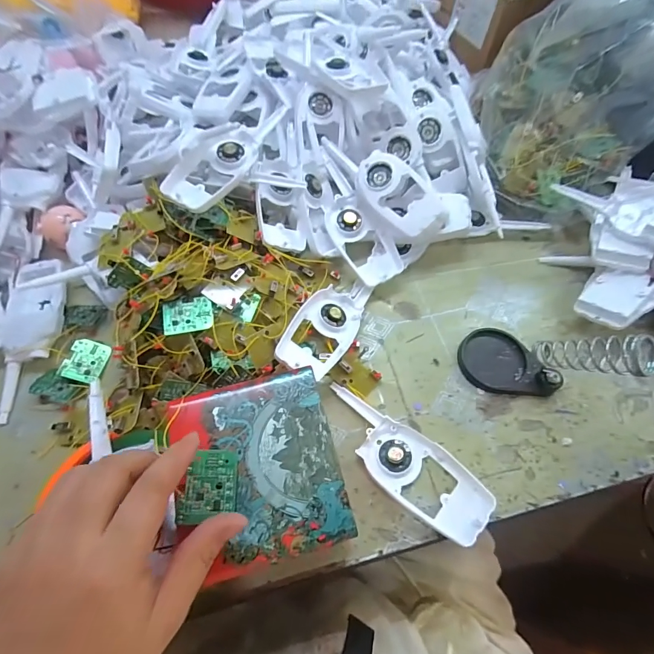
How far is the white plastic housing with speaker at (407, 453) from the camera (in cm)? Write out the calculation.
Edges: (330, 388), (492, 514)
Actual size ~ 17.8 cm
Size in pixels = sqrt((492 - 330)**2 + (514 - 388)**2) = 205 px
Focal length ~ 370 px
Distance = focal length * actual size / size in pixels = 370 * 17.8 / 205 = 32.1 cm
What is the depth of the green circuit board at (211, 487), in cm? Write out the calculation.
Edges: (200, 449), (200, 523)
Actual size ~ 4.6 cm
Size in pixels = 523 - 449 = 74 px
Distance = focal length * actual size / size in pixels = 370 * 4.6 / 74 = 23.0 cm
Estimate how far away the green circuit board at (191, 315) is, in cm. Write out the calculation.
Edges: (162, 320), (213, 311)
Actual size ~ 4.7 cm
Size in pixels = sqrt((213 - 162)**2 + (320 - 311)**2) = 52 px
Distance = focal length * actual size / size in pixels = 370 * 4.7 / 52 = 33.4 cm
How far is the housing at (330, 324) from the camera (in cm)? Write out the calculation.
Edges: (355, 281), (297, 368)
Actual size ~ 10.5 cm
Size in pixels = sqrt((355 - 297)**2 + (368 - 281)**2) = 105 px
Distance = focal length * actual size / size in pixels = 370 * 10.5 / 105 = 37.0 cm
